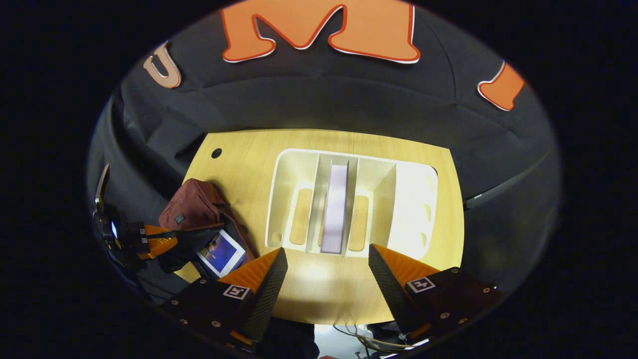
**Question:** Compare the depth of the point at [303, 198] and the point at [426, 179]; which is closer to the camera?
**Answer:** The point at [426, 179]

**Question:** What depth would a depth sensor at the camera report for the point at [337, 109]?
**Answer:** 14.9 inches

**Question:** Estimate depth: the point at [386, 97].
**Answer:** 11.4 inches

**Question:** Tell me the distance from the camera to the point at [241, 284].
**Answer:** 3.0 inches

